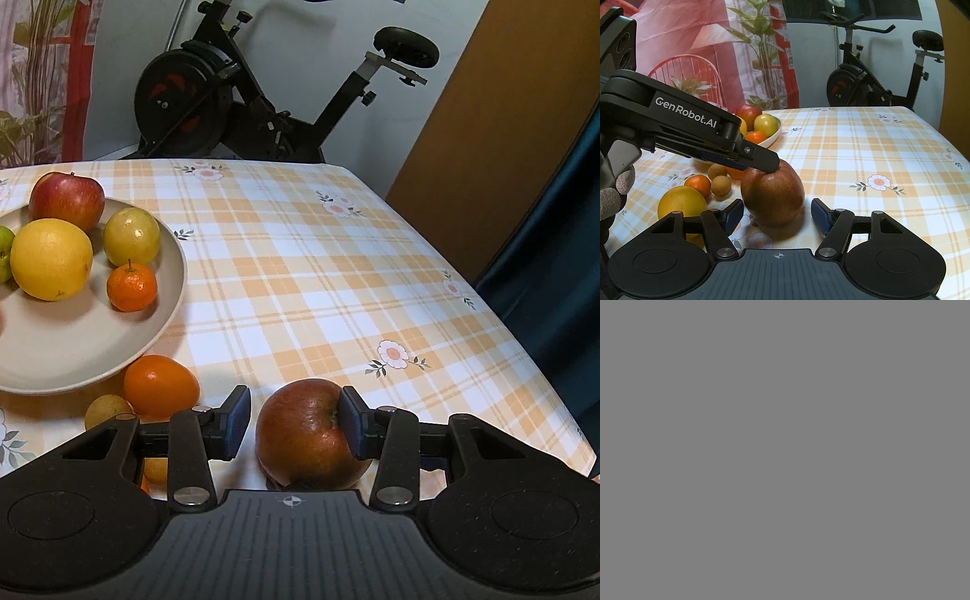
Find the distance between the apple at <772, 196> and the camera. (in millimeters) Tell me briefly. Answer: 122 millimeters or so.
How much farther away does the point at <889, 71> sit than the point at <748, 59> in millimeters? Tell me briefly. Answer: 193 millimeters farther.
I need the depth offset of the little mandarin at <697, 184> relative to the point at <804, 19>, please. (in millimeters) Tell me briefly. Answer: Looks like -997 millimeters.
